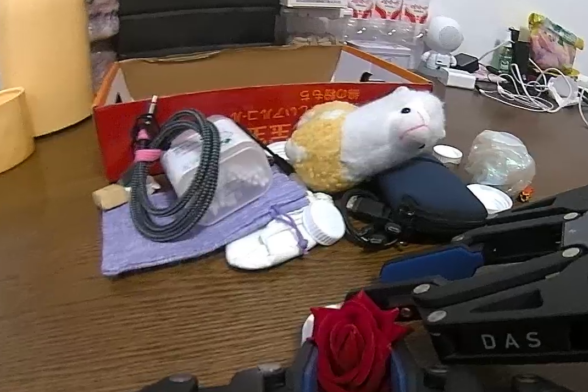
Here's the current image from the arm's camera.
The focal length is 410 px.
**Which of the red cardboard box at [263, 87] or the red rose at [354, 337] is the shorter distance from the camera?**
the red rose

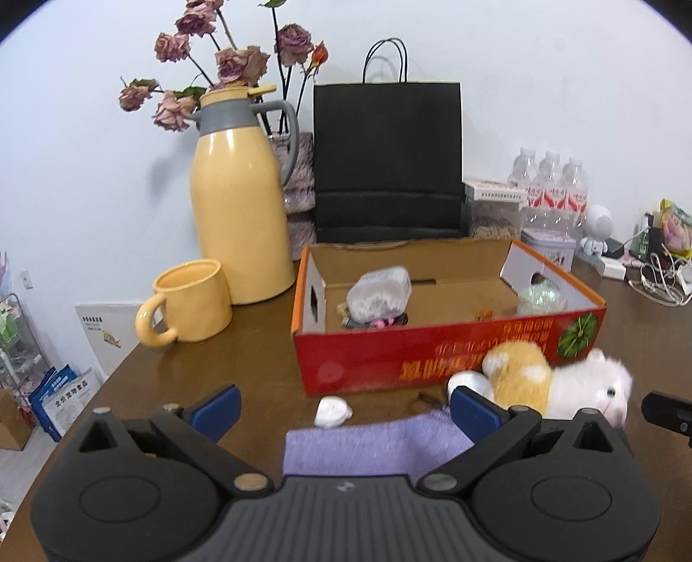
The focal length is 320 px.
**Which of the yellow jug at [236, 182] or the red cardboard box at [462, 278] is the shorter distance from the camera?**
the yellow jug

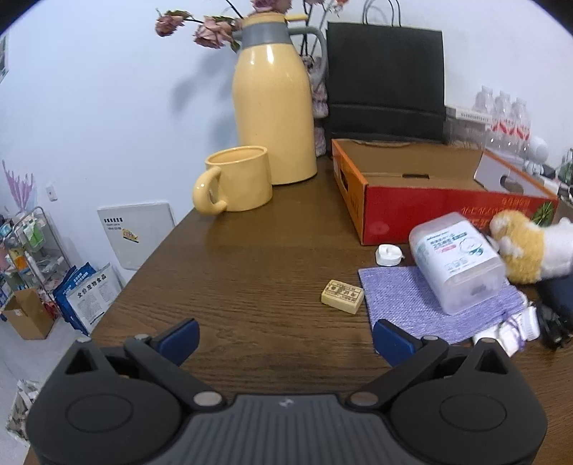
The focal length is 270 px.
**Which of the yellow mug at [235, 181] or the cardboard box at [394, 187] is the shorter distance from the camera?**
the cardboard box

